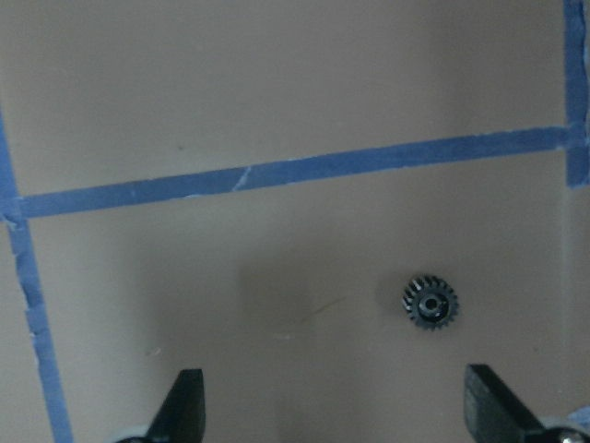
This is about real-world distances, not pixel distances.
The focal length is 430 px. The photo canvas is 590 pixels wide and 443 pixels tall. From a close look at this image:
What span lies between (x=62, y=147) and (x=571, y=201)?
0.713 ft

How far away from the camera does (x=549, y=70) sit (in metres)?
0.171

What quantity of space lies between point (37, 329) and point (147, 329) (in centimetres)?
5.2

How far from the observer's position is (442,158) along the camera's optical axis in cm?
17.8

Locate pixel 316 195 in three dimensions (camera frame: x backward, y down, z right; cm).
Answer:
(-18.3, -1.2, 0.8)

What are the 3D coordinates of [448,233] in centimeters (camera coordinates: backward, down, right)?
(-18.3, 0.5, 6.5)

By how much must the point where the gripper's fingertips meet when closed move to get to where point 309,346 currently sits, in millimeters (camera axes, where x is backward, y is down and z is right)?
(-34, -2, -7)

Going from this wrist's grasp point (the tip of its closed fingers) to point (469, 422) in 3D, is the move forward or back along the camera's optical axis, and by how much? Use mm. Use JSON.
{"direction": "back", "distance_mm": 19}

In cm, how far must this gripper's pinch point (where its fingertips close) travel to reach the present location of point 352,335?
3.5

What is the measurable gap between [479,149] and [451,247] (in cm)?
4.3

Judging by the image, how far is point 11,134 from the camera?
183mm

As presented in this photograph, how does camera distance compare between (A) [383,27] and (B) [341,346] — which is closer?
(A) [383,27]

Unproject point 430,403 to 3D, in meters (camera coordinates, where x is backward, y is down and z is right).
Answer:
(-0.196, 0.083, 0.061)

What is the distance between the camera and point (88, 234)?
0.189 metres

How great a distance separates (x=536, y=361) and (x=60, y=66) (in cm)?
24.3

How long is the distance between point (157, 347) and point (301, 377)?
0.068m

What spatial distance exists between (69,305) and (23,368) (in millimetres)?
40

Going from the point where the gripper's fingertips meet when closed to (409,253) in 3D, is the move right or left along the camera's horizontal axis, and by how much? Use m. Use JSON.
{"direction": "right", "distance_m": 0.036}

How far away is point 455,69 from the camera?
0.566ft

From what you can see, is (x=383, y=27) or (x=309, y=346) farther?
(x=309, y=346)

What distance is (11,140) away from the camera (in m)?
0.184

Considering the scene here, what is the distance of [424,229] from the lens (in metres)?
0.183

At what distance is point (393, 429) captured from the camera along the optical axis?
199 mm

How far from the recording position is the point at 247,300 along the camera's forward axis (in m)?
0.191
